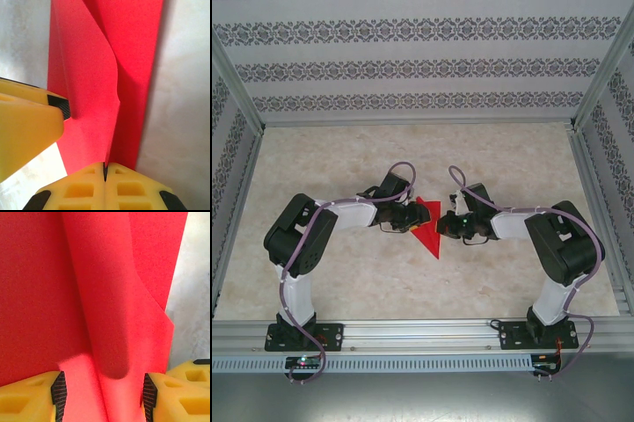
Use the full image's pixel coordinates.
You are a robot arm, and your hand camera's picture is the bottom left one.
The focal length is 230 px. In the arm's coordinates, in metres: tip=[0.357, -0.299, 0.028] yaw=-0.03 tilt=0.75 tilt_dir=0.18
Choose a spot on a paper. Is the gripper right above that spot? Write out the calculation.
Paper: at (66, 275)
Spot straight below the gripper: (88, 371)
Offset right in the picture: about -0.010 m
Offset up in the picture: about 0.045 m
Picture right, in the arm's axes = (cos(yaw), sin(yaw)) = (cos(-0.03), sin(-0.03)) = (1.000, -0.030)
Picture up, in the arm's axes = (-sin(yaw), cos(yaw)) = (0.030, 1.000)
Move = offset right * picture right + offset up * picture up = -0.010 * (1.000, -0.030) + 0.045 * (0.030, 1.000) = (-0.009, 0.045) m
Target = tip + move = (0.357, -0.299) + (-0.009, 0.045) = (0.348, -0.254) m
Length of the move = sqrt((-0.009)^2 + 0.045^2) = 0.046 m
Lined up (within 0.02 m)? 0.046 >= 0.02, so no
